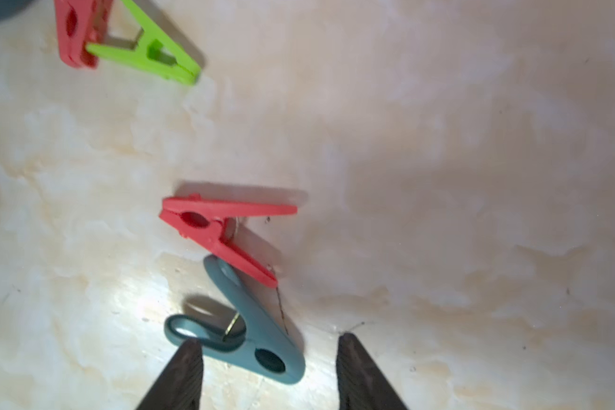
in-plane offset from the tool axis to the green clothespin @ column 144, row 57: left by 5.7 centimeters, up by 7.1 centimeters
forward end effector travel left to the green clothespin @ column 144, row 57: 8.2 centimeters
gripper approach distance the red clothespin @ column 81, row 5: 9.0 centimeters
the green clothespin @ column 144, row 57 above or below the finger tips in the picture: above
